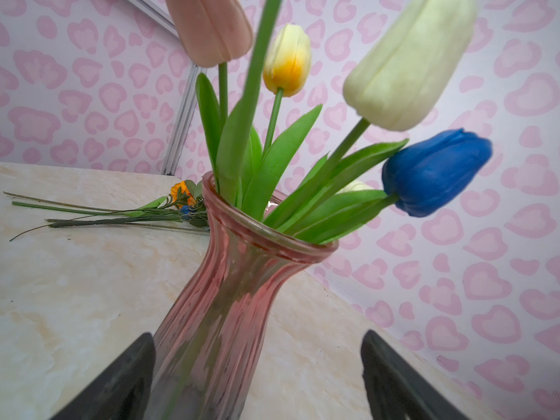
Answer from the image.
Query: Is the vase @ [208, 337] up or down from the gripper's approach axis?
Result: Go down.
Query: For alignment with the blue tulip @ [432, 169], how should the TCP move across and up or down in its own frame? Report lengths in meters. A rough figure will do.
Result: Shift 0.08 meters right and 0.06 meters up.
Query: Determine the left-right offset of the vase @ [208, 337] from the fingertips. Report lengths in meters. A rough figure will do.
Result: About 0.03 meters left, I think.
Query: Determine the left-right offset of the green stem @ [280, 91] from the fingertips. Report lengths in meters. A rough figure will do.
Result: About 0.02 meters right, I think.
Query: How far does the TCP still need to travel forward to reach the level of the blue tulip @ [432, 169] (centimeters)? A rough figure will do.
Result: About 4 centimeters along the axis.
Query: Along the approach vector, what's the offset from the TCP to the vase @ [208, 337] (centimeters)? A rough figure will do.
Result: 4 centimeters from the fingertips.
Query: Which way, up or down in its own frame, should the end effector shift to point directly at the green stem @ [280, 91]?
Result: The gripper should go up.
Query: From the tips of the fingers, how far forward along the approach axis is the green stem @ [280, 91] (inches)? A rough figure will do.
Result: Roughly 5 inches.
